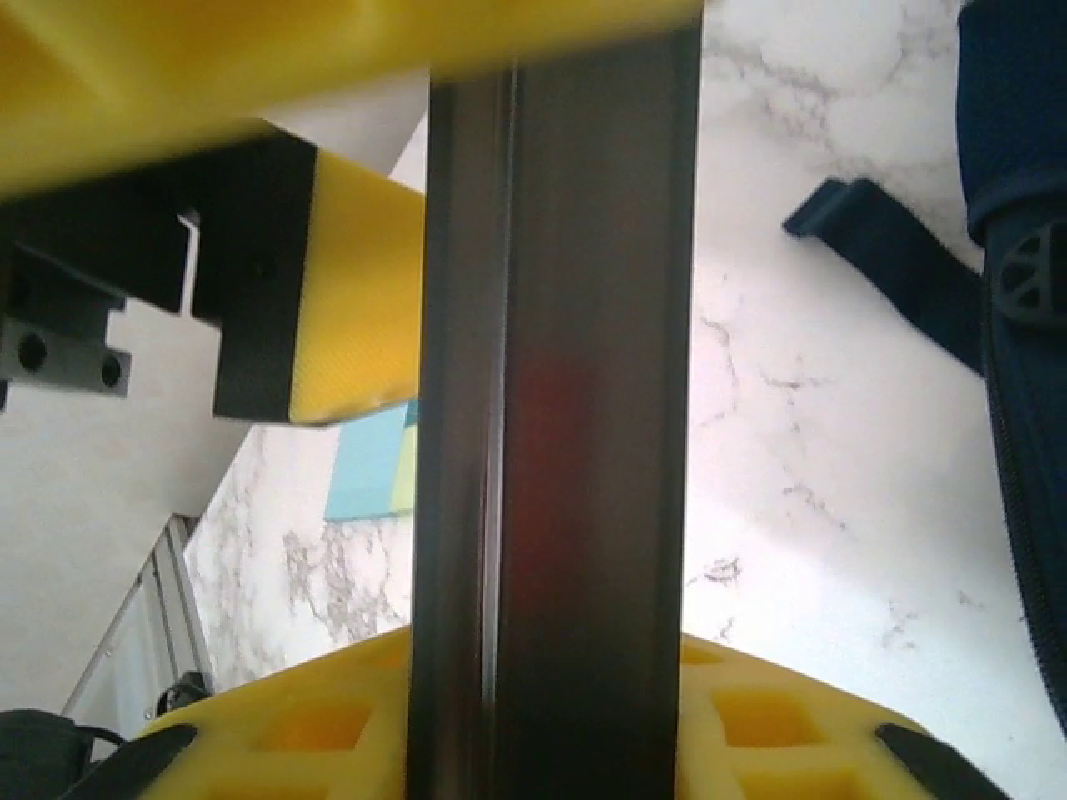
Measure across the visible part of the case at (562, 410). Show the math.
True size ≈ 2.4 cm
Edge pixels: (421, 406), (686, 415)
Size in the image = √((686 − 421)² + (415 − 406)²) = 265 px
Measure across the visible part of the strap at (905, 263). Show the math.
True size ≈ 2.4 cm
Edge pixels: (883, 294), (929, 232)
Size in the image = √((929 − 883)² + (294 − 232)²) = 77 px
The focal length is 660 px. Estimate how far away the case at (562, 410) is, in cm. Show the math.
Distance from the camera = focal length × true size ÷ size in the image = 660 × 2.4 ÷ 265 = 6.0 cm
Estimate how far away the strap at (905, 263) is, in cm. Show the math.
Distance from the camera = focal length × true size ÷ size in the image = 660 × 2.4 ÷ 77 = 20.6 cm
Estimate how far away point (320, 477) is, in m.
0.46
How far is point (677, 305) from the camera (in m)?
0.06
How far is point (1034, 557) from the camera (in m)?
0.15
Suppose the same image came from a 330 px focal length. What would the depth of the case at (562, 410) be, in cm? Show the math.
Distance from the camera = focal length × true size ÷ size in the image = 330 × 2.4 ÷ 265 = 3.0 cm
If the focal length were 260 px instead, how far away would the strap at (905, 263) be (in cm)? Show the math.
Distance from the camera = focal length × true size ÷ size in the image = 260 × 2.4 ÷ 77 = 8.1 cm
